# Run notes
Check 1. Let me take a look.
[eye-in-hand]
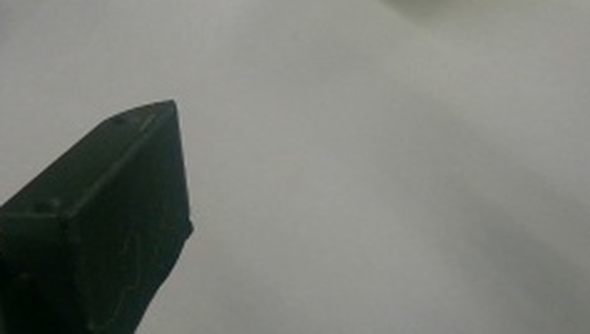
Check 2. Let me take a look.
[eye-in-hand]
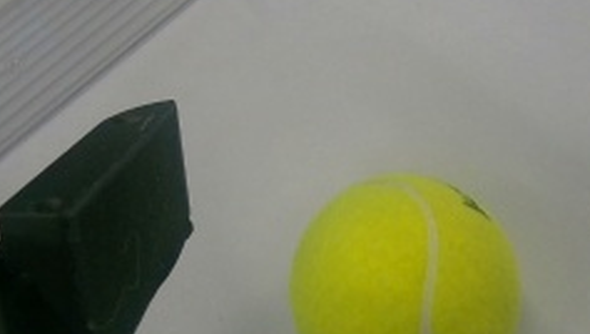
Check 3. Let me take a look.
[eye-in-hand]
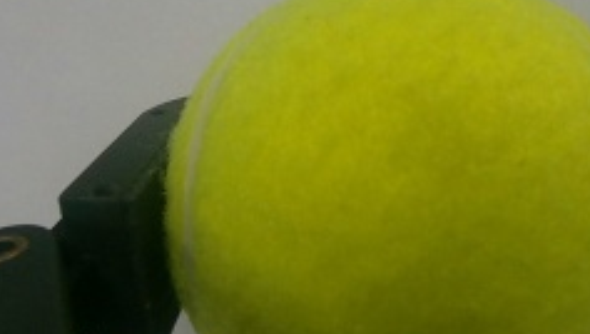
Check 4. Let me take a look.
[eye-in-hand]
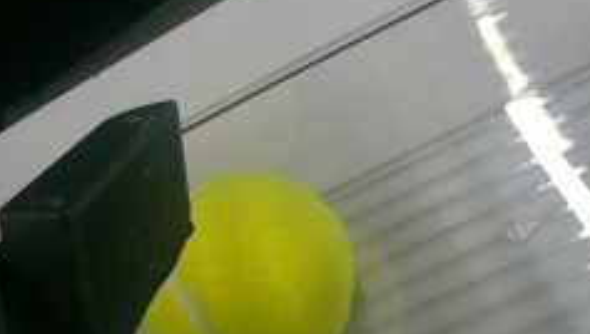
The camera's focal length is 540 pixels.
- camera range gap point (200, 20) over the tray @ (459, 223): 100 mm
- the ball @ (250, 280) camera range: 146 mm
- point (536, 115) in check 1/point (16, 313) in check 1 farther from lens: Point (536, 115) in check 1
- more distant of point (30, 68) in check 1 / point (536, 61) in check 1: Point (30, 68) in check 1
